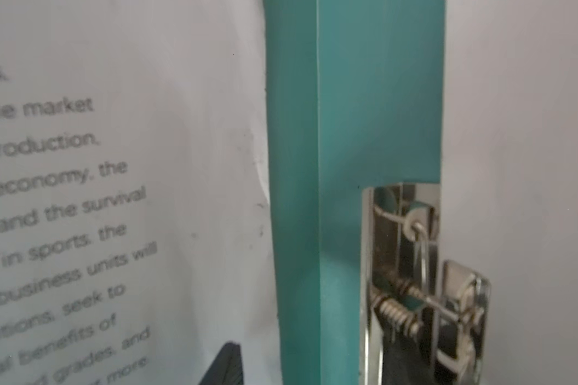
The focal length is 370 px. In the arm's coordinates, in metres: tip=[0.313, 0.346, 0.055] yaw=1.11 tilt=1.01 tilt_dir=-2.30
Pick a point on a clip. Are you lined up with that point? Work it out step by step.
Clip: at (426, 285)
Where the gripper would land if lowered vertically: (361, 330)
Error right in the picture ≈ 0.013 m
Error up in the picture ≈ 0.018 m
Picture right, in the arm's axes = (cos(yaw), sin(yaw)) = (cos(1.11), sin(1.11)) = (0.445, 0.896)
Picture up, in the arm's axes = (-sin(yaw), cos(yaw)) = (-0.896, 0.445)
Move = error right × picture right + error up × picture up = 0.013 × (0.445, 0.896) + 0.018 × (-0.896, 0.445) = (-0.010, 0.020) m
Goal = tip + move = (0.313, 0.346) + (-0.010, 0.020) = (0.303, 0.366) m
Distance to move = √((-0.010)² + 0.020²) = 0.022 m
Lined up (within 0.02 m)? 0.022 ≥ 0.02, so no
